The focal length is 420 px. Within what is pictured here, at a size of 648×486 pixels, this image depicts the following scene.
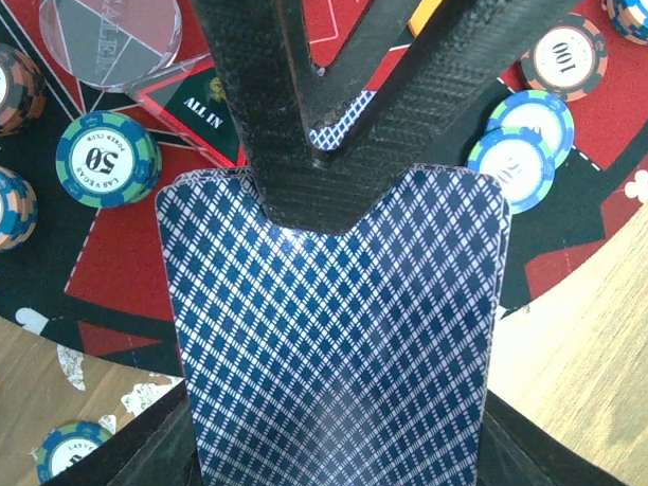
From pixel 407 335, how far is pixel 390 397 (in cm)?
1.3

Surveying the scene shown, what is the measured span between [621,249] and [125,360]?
9.53 inches

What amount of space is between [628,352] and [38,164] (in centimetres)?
29.5

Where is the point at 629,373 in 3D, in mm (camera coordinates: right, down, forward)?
(149, 63, 198)

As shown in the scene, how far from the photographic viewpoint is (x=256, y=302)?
7.0 cm

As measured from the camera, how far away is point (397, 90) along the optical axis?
5.5 cm

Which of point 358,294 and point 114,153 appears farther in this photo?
point 114,153

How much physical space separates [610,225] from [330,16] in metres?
0.16

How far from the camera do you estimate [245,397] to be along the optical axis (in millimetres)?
74

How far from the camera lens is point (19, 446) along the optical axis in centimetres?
19.6

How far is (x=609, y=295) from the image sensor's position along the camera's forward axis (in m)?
0.20

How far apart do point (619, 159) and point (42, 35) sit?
0.27 metres

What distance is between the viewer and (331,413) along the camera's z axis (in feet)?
0.25

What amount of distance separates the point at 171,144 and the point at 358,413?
0.525 ft

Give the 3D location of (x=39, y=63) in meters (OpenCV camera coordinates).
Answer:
(-0.132, -0.083, 0.192)

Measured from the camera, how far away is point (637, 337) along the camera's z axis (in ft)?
0.65

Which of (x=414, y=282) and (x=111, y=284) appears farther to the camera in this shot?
(x=111, y=284)

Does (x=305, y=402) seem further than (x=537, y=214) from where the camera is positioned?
No

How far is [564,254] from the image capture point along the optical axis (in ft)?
0.64

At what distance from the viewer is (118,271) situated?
193 mm

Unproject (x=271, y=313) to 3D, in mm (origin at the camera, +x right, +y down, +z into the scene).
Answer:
(-9, 12, 70)
